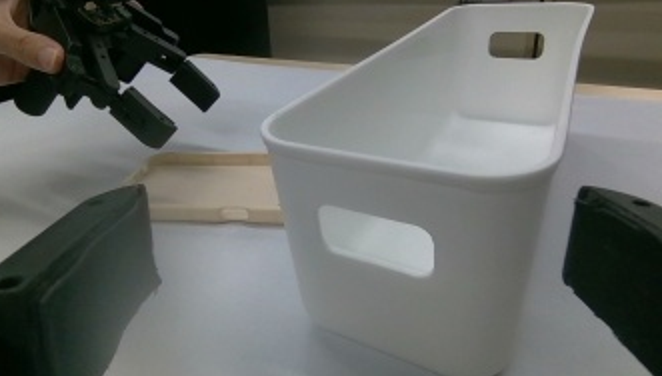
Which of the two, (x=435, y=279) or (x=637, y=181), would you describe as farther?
(x=637, y=181)

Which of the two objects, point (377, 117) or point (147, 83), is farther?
point (147, 83)

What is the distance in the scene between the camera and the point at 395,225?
0.256m

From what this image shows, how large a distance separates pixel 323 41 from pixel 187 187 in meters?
1.579

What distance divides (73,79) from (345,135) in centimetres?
17.8

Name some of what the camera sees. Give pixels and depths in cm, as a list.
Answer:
- case (215,189): 31.4 cm
- white bin (365,233): 25.4 cm

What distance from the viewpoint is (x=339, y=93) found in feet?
0.653

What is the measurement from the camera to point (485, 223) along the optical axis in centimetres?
12.1

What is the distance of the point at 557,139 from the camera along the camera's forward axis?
0.121 metres

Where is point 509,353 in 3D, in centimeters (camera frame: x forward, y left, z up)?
(16.2, -6.5, -6.0)

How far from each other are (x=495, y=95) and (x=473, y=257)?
0.269 m

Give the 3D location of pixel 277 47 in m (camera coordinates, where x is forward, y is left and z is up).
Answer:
(1.905, 0.241, 0.629)

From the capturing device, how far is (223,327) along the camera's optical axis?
0.664ft

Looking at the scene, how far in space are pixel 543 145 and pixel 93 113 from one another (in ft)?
1.522

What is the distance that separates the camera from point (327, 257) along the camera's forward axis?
164 millimetres

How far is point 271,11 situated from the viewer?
1.826 metres

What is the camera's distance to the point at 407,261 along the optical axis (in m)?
0.233

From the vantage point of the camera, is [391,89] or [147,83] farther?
[147,83]
